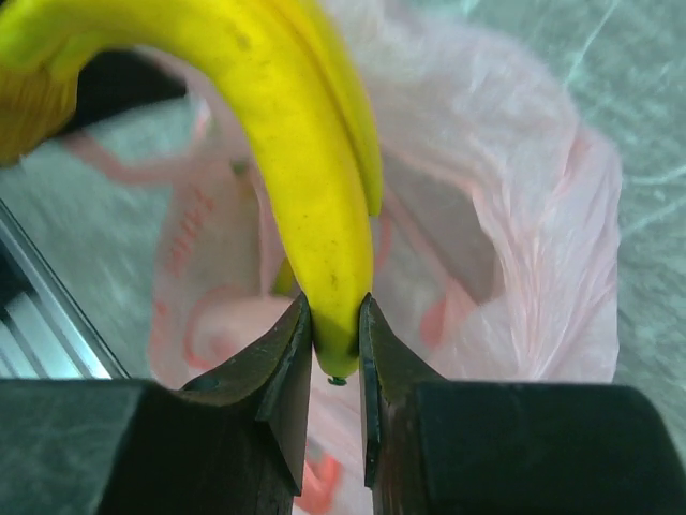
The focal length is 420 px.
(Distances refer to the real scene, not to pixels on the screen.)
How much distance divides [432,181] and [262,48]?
0.259m

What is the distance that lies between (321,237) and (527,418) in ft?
0.299

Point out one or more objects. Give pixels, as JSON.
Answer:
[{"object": "plastic bag", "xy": [525, 215]}]

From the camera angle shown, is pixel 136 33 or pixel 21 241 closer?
pixel 136 33

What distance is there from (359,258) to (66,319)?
0.345 meters

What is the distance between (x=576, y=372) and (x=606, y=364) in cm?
2.3

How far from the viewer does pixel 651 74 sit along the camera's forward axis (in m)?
0.346

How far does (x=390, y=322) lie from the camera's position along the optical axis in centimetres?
31.9

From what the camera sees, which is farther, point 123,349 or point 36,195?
point 36,195

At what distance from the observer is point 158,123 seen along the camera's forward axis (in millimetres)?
407

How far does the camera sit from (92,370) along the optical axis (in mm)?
341

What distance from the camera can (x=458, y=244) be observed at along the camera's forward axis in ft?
1.077

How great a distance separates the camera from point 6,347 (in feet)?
1.176

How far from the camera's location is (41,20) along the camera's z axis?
0.427 feet

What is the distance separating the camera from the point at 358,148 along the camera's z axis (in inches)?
4.90

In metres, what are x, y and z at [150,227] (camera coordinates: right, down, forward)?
(-0.179, -0.025, 0.374)

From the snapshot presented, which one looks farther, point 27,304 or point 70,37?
point 27,304

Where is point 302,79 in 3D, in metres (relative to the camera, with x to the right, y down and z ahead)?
(-0.012, -0.045, 0.108)
